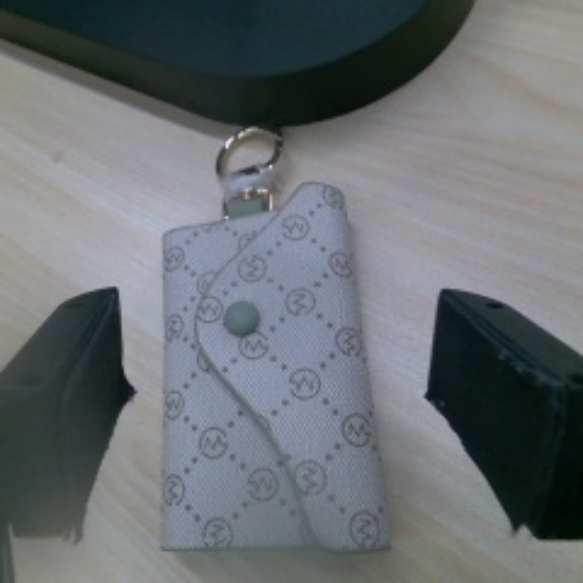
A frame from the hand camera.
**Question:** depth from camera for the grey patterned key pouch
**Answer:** 0.145 metres

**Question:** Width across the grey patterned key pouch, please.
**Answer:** 0.060 metres

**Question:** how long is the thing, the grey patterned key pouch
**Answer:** 0.096 metres

